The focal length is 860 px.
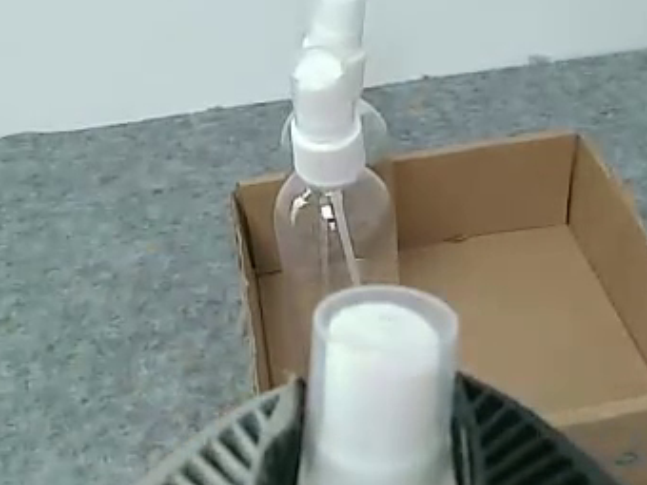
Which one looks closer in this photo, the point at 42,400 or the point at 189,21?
the point at 42,400

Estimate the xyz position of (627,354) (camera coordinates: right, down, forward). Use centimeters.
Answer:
(12.2, 4.5, 33.5)

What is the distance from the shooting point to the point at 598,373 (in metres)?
0.328

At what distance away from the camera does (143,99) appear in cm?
51.2

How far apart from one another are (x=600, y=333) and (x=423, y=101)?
205 millimetres

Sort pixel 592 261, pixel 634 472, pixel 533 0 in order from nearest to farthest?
pixel 634 472 → pixel 592 261 → pixel 533 0

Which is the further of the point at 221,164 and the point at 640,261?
the point at 221,164

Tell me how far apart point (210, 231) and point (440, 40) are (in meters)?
0.188

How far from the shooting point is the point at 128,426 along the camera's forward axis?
342mm

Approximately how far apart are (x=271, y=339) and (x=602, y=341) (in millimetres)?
139

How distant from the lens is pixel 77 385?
0.363 meters

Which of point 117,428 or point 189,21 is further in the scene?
point 189,21

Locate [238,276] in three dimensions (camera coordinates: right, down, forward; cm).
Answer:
(-3.9, 1.6, 40.4)

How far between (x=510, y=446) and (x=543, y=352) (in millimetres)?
245

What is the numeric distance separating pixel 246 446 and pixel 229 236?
0.323 meters

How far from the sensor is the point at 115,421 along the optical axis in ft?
1.134

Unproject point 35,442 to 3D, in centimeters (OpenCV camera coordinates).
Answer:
(-11.0, 7.7, 34.3)

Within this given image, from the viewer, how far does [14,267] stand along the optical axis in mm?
427

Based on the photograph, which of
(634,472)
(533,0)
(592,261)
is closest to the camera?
(634,472)

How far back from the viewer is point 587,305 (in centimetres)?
35.8

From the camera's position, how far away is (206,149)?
491mm

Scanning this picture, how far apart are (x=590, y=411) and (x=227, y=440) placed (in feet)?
0.587

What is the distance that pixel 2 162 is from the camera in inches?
19.59
